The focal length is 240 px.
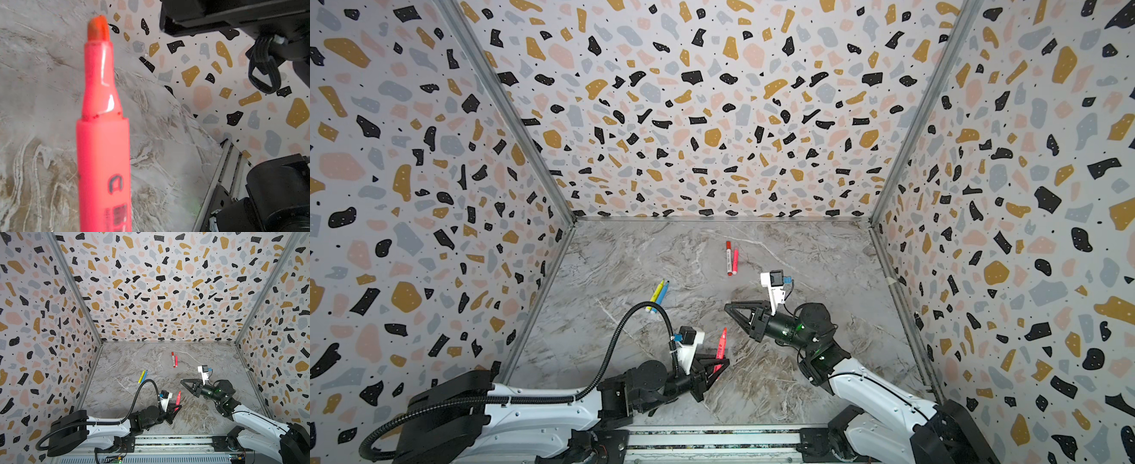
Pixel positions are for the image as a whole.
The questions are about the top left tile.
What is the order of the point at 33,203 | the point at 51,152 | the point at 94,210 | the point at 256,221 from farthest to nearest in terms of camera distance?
the point at 256,221
the point at 51,152
the point at 33,203
the point at 94,210

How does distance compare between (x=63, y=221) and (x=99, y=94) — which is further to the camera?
(x=63, y=221)

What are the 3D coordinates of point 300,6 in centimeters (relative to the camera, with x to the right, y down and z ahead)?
(5.5, -4.0, 10.8)

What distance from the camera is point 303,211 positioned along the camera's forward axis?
30.4cm

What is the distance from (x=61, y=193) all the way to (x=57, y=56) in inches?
9.64

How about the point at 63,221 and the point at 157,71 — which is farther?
the point at 157,71

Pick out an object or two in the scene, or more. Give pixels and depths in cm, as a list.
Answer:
- uncapped pink highlighter (103,152): 6.1 cm

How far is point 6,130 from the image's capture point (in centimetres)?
25.2

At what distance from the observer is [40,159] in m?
0.261

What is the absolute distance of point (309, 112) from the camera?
2.019ft

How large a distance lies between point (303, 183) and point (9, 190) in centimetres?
32.9

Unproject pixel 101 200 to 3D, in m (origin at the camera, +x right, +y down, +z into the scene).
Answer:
(-0.014, 0.021, 0.061)

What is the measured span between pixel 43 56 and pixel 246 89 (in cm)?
48.6

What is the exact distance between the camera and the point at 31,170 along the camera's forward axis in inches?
9.63

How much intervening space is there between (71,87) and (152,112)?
18.4cm

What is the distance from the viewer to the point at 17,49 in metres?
0.345

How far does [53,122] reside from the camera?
0.307 metres

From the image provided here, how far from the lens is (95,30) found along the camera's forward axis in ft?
0.211
